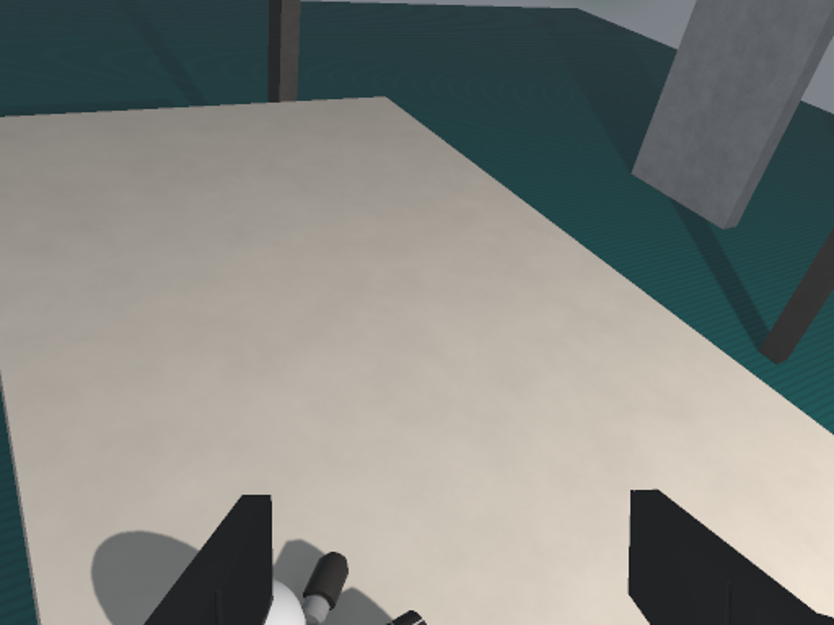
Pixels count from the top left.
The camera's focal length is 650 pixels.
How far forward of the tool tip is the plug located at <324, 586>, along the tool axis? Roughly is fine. Along the gripper's pointing direction, the plug located at <324, 586> lies ahead of the fingertips by 272 mm.
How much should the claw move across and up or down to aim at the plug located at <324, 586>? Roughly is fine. Aligning the claw with the plug located at <324, 586> in the end effector's frame takes 57 mm left and 149 mm down.
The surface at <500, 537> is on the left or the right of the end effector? The lateral correction needed for the surface at <500, 537> is to the right.
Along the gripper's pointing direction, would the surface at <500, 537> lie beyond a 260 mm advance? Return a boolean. true
